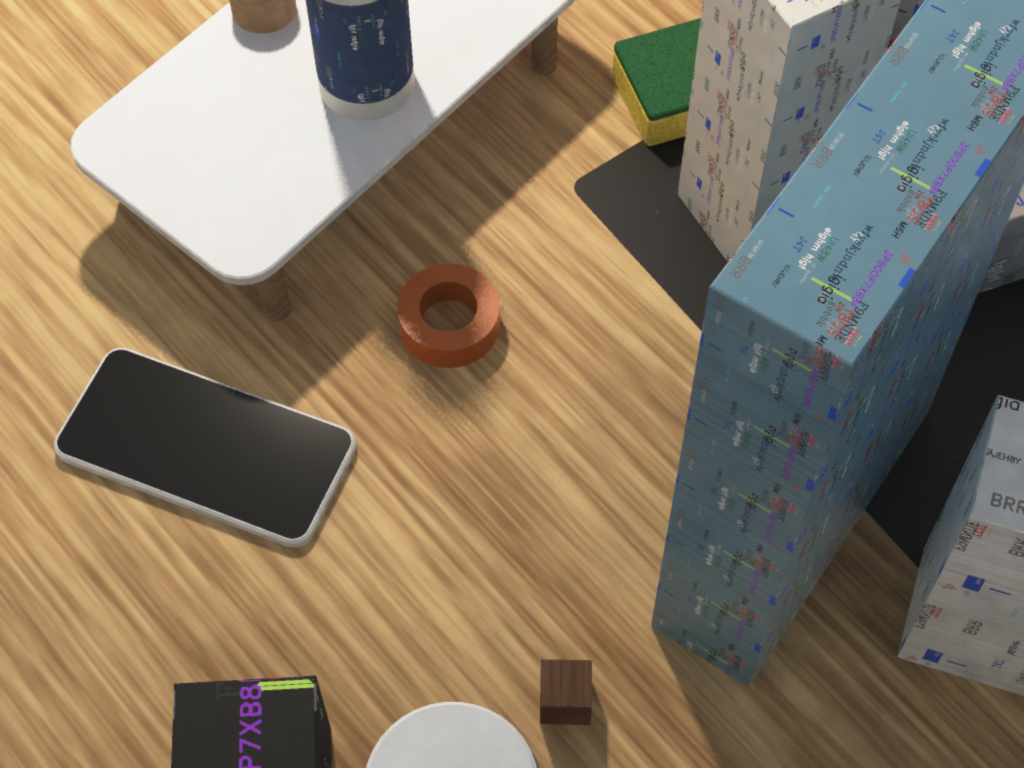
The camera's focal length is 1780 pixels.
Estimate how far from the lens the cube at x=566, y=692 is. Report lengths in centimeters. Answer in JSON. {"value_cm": 86.0}
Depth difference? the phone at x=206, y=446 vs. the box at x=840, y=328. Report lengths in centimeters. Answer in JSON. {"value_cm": 32.9}
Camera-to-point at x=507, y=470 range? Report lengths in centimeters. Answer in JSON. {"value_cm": 94.7}
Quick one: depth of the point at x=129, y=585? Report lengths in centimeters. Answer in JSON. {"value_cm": 91.5}
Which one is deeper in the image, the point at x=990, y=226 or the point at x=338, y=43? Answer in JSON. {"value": "point at x=338, y=43"}
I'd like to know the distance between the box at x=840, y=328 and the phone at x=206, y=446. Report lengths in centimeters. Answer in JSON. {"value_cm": 43.3}
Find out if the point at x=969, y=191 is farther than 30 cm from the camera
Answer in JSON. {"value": true}
